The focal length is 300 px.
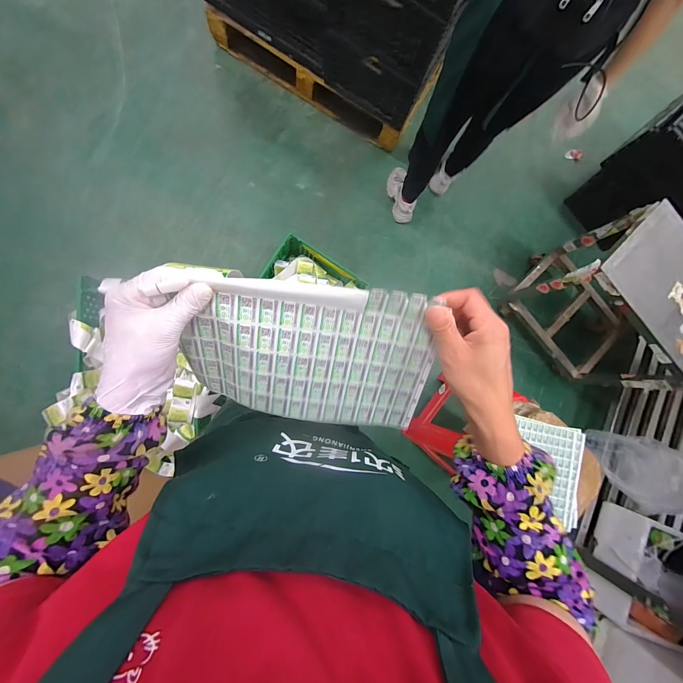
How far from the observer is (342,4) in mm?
1119

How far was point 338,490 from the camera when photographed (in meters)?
0.270

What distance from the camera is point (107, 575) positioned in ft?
0.633

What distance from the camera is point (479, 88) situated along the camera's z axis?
84.0 cm

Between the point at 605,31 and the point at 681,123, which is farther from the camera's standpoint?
the point at 681,123

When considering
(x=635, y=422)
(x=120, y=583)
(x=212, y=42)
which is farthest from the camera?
(x=212, y=42)

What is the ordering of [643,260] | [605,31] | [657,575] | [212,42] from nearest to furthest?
[605,31] < [643,260] < [657,575] < [212,42]

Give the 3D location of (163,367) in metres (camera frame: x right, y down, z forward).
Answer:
(-0.158, 0.023, 0.270)

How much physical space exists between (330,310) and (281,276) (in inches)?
46.03

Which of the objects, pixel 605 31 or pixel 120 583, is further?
pixel 605 31

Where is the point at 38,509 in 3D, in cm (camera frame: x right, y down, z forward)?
(-26.4, 14.7, 26.5)

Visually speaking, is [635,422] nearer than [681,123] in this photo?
No

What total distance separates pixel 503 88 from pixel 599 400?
1498 mm

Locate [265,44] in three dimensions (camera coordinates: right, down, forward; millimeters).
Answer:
(-374, -1461, 1495)

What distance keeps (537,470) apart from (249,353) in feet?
1.013

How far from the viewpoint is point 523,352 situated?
62.41 inches

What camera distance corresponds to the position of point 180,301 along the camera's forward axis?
264mm

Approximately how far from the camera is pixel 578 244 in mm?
1406

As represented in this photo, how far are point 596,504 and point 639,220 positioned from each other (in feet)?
3.831

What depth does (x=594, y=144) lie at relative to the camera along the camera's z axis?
1.695m

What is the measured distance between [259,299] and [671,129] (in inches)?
70.37

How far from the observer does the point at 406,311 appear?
302 mm

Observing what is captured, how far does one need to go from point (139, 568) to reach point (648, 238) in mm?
1516
